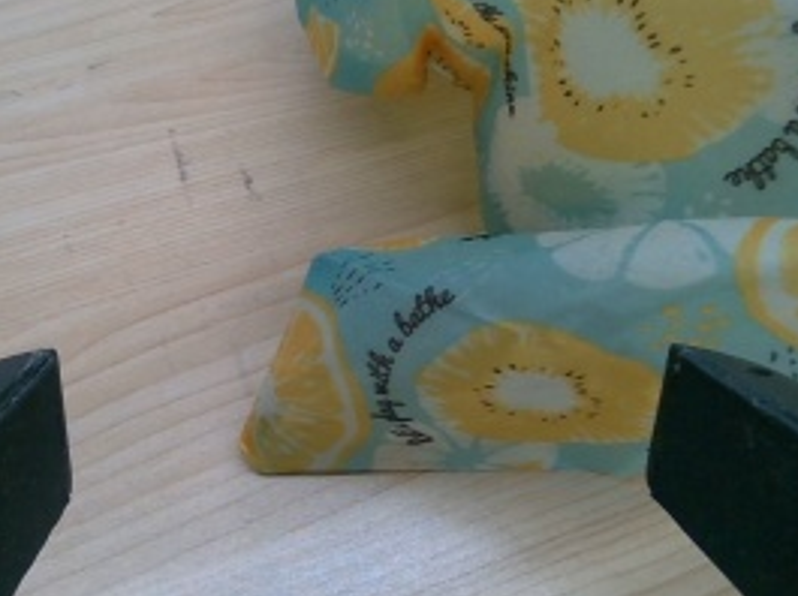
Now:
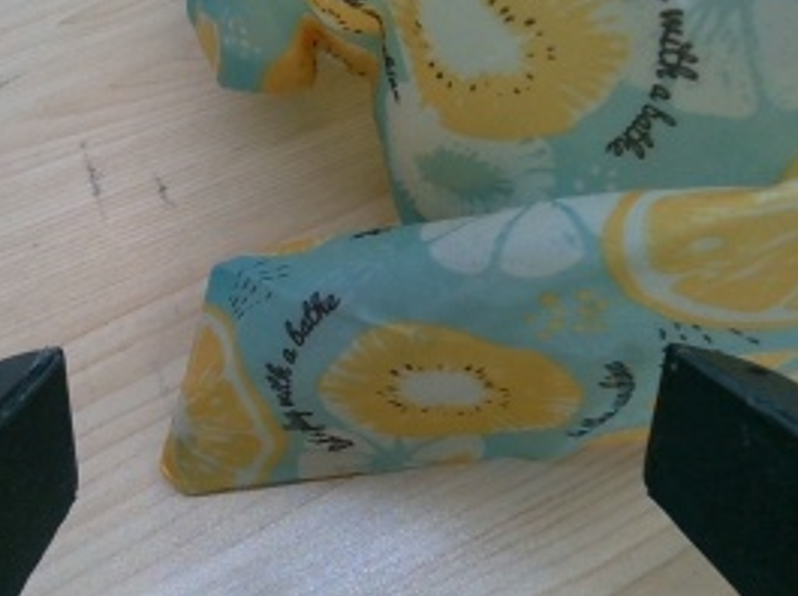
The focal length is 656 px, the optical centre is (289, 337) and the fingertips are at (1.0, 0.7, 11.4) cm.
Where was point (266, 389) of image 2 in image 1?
[364, 376]
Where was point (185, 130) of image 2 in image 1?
[272, 128]
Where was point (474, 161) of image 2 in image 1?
[581, 179]
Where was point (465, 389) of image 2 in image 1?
[558, 395]
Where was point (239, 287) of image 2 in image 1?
[343, 277]
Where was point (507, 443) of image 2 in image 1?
[581, 455]
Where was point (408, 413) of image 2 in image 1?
[495, 414]
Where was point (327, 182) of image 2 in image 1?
[411, 190]
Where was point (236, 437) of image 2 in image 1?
[322, 421]
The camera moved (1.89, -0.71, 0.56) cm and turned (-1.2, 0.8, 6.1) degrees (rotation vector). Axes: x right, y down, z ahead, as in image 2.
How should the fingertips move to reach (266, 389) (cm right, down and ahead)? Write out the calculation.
In image 1: (364, 376)
Lens distortion: small
With the camera's turn undone = (364, 376) rotated by (1.2, -0.8, -6.1) degrees = (358, 355)
Parallax in x = 358 - 266 = 92 px
Pixels from centre = 358 - 289 = 69 px
Depth = (focal length × move right - pixels from centre × move ahead) / parallax = (656 × 1.89 - 69 × 0.56) / 92 = (1239.84 - 38.64) / 92 = 1201.2 / 92 = 13.1 cm
Right of the camera = (x - centre x) × depth / focal length = (266 - 289) × 13.1 / 656 = -0.5 cm
Down from the camera = (y - centre y) × depth / focal length = (389 - 337) × 13.1 / 656 = 1.0 cm
Offset = (right, down, depth) - fingertips = (-0.5, 1.0, 13.1) - (1.0, 0.7, 11.4) = (-1.5, 0.3, 1.7) cm
Between the fingers? maybe
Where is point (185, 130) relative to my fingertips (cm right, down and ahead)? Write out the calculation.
In image 1: (272, 128)
Lens distortion: small
With the camera's turn undone = (272, 128) rotated by (1.2, -0.8, -6.1) degrees = (240, 116)
Parallax in x = 240 - 185 = 55 px
Pixels from centre = 240 - 289 = -49 px
Depth = (focal length × move right - pixels from centre × move ahead) / parallax = (656 × 1.89 - (-49) × 0.56) / 55 = (1239.84 - (-27.44)) / 55 = 1267.28 / 55 = 23.0 cm
Right of the camera = (x - centre x) × depth / focal length = (185 - 289) × 23.0 / 656 = -3.6 cm
Down from the camera = (y - centre y) × depth / focal length = (130 - 337) × 23.0 / 656 = -7.3 cm
Offset = (right, down, depth) - fingertips = (-3.6, -7.3, 23.0) - (1.0, 0.7, 11.4) = (-4.6, -8.0, 11.6) cm
Between the fingers? no
